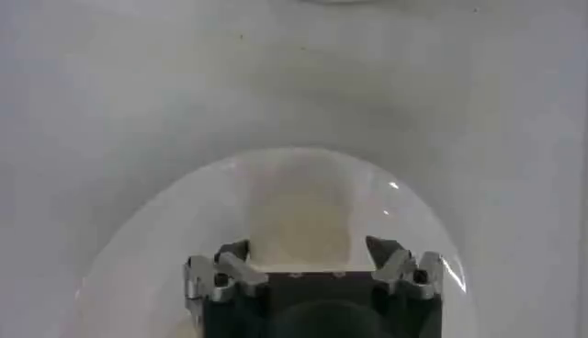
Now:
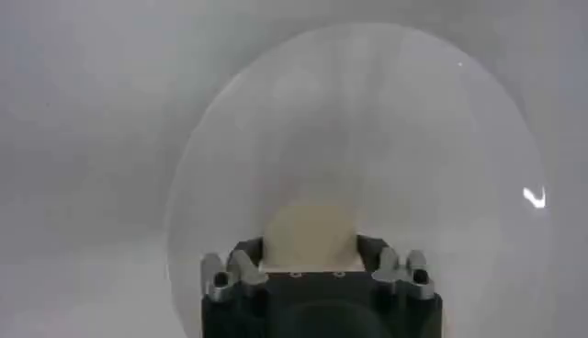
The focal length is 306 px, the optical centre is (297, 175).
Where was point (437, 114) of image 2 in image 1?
[367, 230]
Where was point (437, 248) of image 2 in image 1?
out of view
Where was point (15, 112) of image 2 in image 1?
out of view
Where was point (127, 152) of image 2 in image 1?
[34, 252]
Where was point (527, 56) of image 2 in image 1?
[465, 174]
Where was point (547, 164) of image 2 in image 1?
[479, 282]
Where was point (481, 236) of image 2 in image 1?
out of view
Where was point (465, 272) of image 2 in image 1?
out of view
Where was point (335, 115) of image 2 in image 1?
[261, 227]
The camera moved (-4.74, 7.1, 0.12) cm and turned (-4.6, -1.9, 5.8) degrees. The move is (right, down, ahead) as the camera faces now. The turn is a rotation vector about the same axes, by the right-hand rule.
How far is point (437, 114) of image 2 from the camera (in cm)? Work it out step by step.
In image 1: (367, 230)
Lens distortion: small
Without the rotation = (367, 230) rotated by (4.6, 1.9, -5.8) degrees = (381, 198)
Shift in y = 198 - 114 = 84 px
Pixels from centre = 198 - 175 = 23 px
Depth = (focal length × move down - pixels from centre × move ahead) / shift = (306 × 7.1 - 23 × 0.12) / 84 = (2172.6 - 2.76) / 84 = 2169.84 / 84 = 25.8 cm
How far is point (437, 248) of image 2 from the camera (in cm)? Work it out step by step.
In image 1: out of view, so can't triangulate
Depth by eye ≈ 26.8 cm
